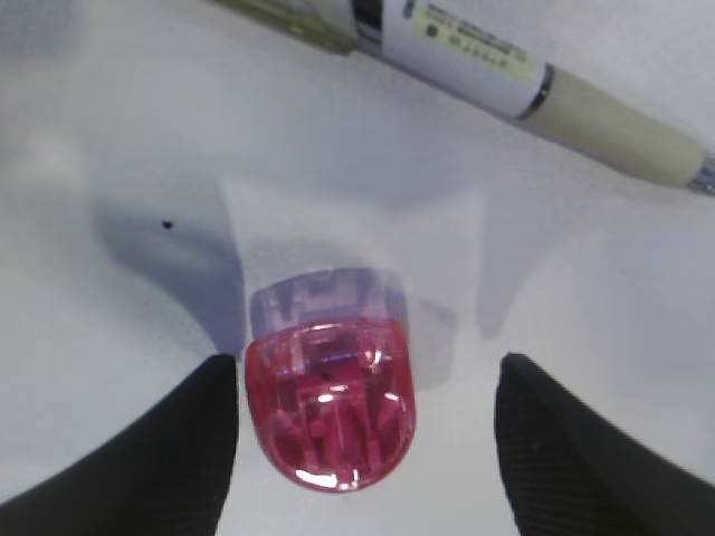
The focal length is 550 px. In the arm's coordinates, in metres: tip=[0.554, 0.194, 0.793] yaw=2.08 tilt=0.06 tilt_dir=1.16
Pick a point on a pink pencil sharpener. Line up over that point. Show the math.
Pink pencil sharpener: at (329, 374)
Where the gripper would land: (368, 393)
Gap right in the picture ≈ -0.009 m
Gap up in the picture ≈ 0.005 m
Picture right, in the arm's axes = (cos(yaw), sin(yaw)) = (cos(2.08), sin(2.08)) = (-0.487, 0.873)
Picture up, in the arm's axes = (-sin(yaw), cos(yaw)) = (-0.873, -0.487)
Move = gap right · picture right + gap up · picture up = -0.009 · (-0.487, 0.873) + 0.005 · (-0.873, -0.487) = (0.000, -0.010) m
New position = tip + move = (0.554, 0.194) + (0.000, -0.010) = (0.554, 0.184) m
Distance to move = √(0.000² + (-0.010)²) = 0.010 m
Lined up to begin with (within 0.02 m)? 0.010 < 0.02, so yes
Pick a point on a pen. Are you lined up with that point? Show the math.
Pen: at (416, 36)
Where the gripper would land: (368, 393)
Gap right in the picture ≈ 0.007 m
Gap up in the picture ≈ 0.073 m
Picture right, in the arm's axes = (cos(yaw), sin(yaw)) = (cos(2.08), sin(2.08)) = (-0.487, 0.873)
Picture up, in the arm's axes = (-sin(yaw), cos(yaw)) = (-0.873, -0.487)
Move = gap right · picture right + gap up · picture up = 0.007 · (-0.487, 0.873) + 0.073 · (-0.873, -0.487) = (-0.067, -0.029) m
New position = tip + move = (0.554, 0.194) + (-0.067, -0.029) = (0.487, 0.165) m
Distance to move = √((-0.067)² + (-0.029)²) = 0.073 m
Lined up (within 0.02 m)? 0.073 ≥ 0.02, so no
